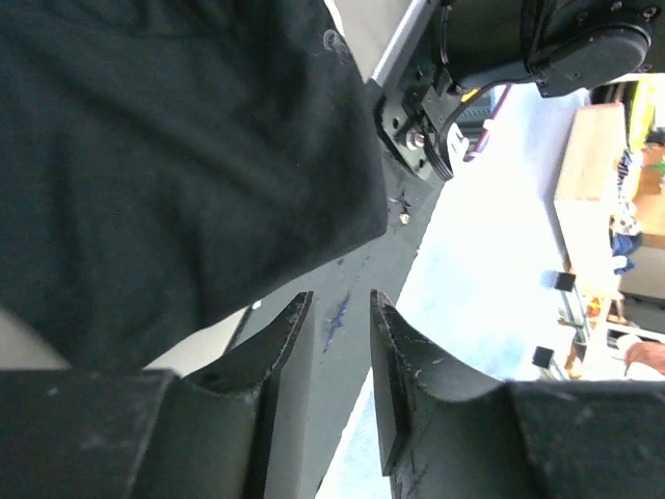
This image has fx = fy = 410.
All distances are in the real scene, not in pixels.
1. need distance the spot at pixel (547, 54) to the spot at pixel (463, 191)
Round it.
14 centimetres
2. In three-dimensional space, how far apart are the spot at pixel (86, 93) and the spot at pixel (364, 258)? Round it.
17 centimetres
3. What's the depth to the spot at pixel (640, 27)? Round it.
19 centimetres
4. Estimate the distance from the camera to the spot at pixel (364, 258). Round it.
26 centimetres
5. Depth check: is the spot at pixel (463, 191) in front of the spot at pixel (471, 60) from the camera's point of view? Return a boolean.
false
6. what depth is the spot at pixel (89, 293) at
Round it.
15 centimetres
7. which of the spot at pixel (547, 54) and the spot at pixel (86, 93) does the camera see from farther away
the spot at pixel (547, 54)
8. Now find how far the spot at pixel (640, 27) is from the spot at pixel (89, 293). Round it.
27 centimetres
